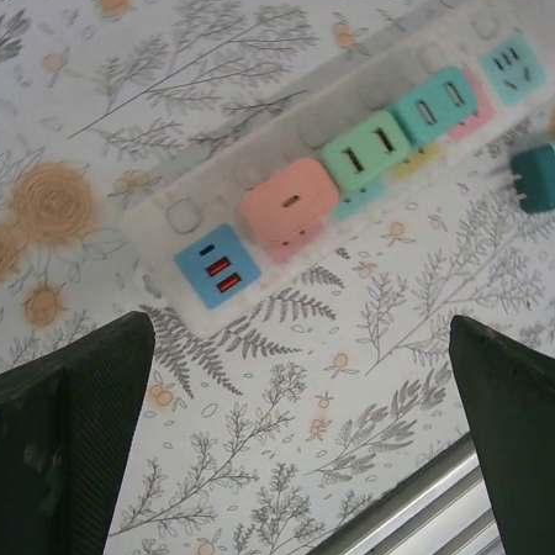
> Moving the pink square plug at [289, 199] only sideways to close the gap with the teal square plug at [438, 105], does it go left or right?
right
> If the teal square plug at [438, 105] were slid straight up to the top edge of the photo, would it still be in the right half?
yes
